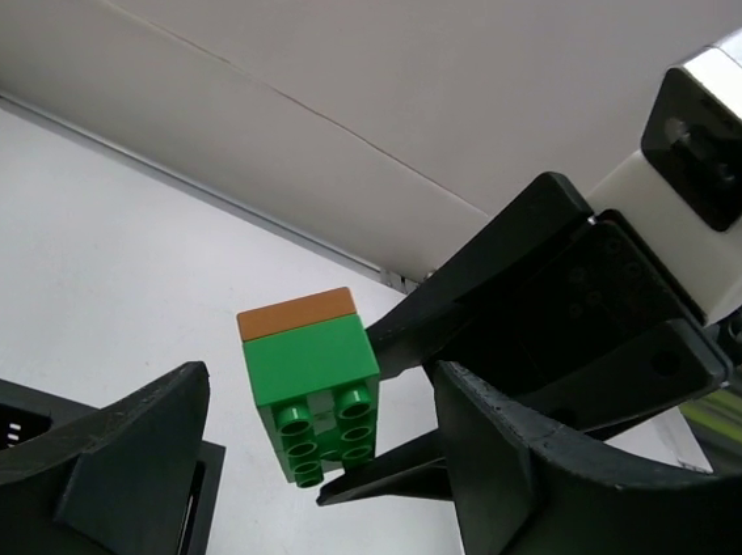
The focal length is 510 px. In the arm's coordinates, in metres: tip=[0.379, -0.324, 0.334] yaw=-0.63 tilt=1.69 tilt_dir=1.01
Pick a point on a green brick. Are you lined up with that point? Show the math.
Green brick: at (312, 373)
Going straight down, the gripper lands at: (317, 372)
Gap right in the image ≈ -0.008 m
Gap up in the image ≈ -0.014 m
Image right, in the arm's axes = (cos(yaw), sin(yaw)) = (cos(-0.63), sin(-0.63)) = (0.808, -0.589)
Image up, in the arm's axes = (-sin(yaw), cos(yaw)) = (0.589, 0.808)
Move = gap right * image right + gap up * image up = -0.008 * (0.808, -0.589) + (-0.014) * (0.589, 0.808) = (-0.015, -0.007) m
New position = tip + move = (0.379, -0.324) + (-0.015, -0.007) = (0.364, -0.331) m
Length of the move = sqrt((-0.015)^2 + (-0.007)^2) = 0.017 m
Lined up (within 0.02 m)? 0.017 < 0.02, so yes
